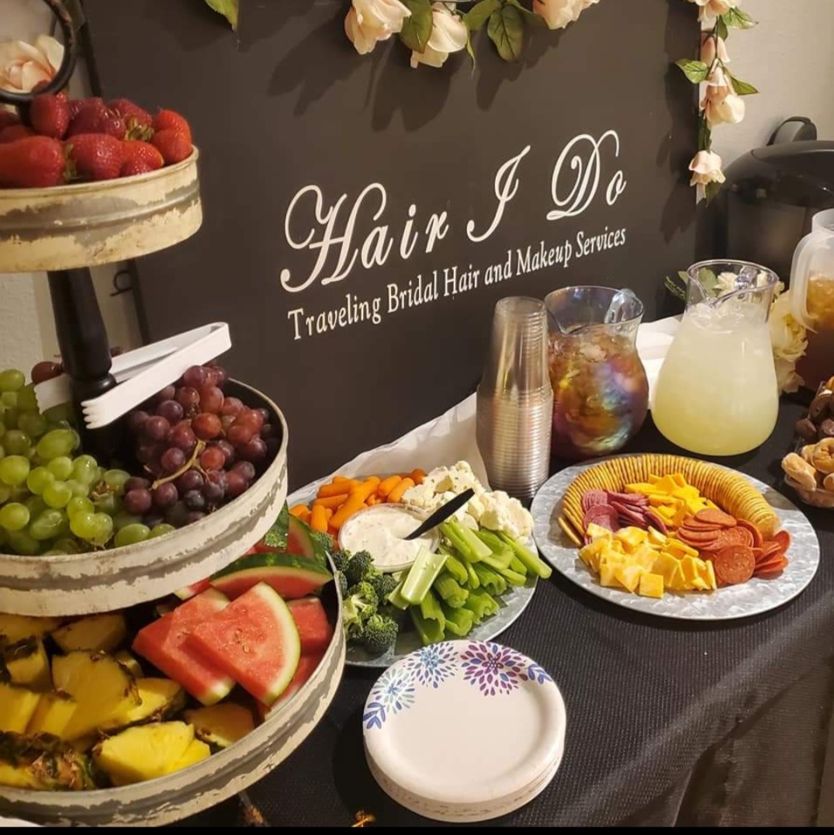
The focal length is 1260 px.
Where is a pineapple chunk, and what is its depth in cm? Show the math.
Location: (143, 751)
Opposite edges: (98, 766), (193, 736)
Apparent size = sqrt((193 - 98)^2 + (766 - 736)^2) = 100 px
Real size: about 8.5 cm
Depth = focal length * real size / apparent size = 1260 * 8.5 / 100 = 107.1 cm
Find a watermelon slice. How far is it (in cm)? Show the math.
Location: (253, 642)
Opposite edges: (229, 604), (284, 690)
Apparent size = sqrt((284 - 229)^2 + (690 - 604)^2) = 102 px
Real size: about 9.3 cm
Depth = focal length * real size / apparent size = 1260 * 9.3 / 102 = 114.9 cm
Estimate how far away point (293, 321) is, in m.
1.491
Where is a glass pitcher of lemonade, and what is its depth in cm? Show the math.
Location: (720, 363)
Opposite edges: (708, 453), (735, 261)
Apparent size = sqrt((735 - 708)^2 + (453 - 261)^2) = 194 px
Real size: about 25.4 cm
Depth = focal length * real size / apparent size = 1260 * 25.4 / 194 = 165.0 cm
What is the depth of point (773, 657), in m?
1.361
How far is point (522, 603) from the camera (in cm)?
141.4
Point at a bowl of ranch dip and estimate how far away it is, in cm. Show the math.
Location: (387, 535)
Opposite edges: (339, 531), (439, 540)
Apparent size = sqrt((439 - 339)^2 + (540 - 531)^2) = 100 px
Real size: about 11.8 cm
Depth = focal length * real size / apparent size = 1260 * 11.8 / 100 = 148.7 cm
